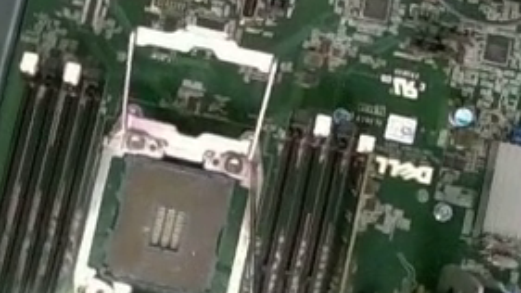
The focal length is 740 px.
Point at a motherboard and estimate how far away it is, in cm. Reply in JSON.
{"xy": [245, 132], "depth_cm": 34.0}
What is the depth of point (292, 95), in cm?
34.2
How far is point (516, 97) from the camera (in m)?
0.337
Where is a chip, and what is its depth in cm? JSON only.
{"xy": [175, 206], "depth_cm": 33.8}
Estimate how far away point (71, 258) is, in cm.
34.1
